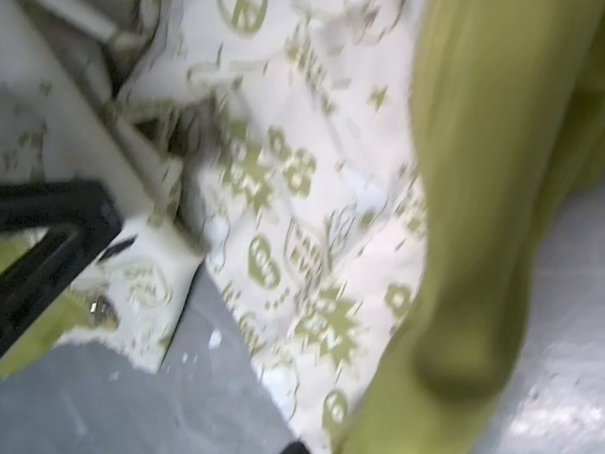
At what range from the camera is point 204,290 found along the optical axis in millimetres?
342

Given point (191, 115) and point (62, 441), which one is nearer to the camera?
point (191, 115)

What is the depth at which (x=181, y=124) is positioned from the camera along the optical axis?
321 mm

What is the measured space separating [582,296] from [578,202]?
35mm

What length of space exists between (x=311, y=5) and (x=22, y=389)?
1.612ft

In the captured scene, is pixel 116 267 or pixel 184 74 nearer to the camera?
pixel 184 74

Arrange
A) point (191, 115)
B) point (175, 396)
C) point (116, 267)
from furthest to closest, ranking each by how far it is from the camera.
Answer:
point (175, 396)
point (116, 267)
point (191, 115)

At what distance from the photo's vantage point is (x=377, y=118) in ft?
0.634

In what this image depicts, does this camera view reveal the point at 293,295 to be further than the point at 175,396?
No

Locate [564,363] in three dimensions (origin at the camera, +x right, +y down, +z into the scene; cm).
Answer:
(10.5, 5.4, 17.4)

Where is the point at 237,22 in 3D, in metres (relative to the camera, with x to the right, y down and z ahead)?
(-0.025, -0.083, 0.218)

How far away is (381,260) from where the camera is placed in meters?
0.223

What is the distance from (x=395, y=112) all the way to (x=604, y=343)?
0.394 feet

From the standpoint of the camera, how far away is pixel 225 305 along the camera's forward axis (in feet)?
1.079

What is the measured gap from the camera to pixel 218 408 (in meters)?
0.346

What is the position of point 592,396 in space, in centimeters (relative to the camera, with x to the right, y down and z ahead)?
(11.3, 6.5, 16.7)

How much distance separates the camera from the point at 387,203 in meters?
0.209

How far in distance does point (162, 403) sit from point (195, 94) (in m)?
0.223

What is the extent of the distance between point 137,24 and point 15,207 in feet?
0.474

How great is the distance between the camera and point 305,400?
28.5cm

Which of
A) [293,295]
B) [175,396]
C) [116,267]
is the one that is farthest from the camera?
[175,396]

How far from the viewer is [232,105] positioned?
0.274 metres
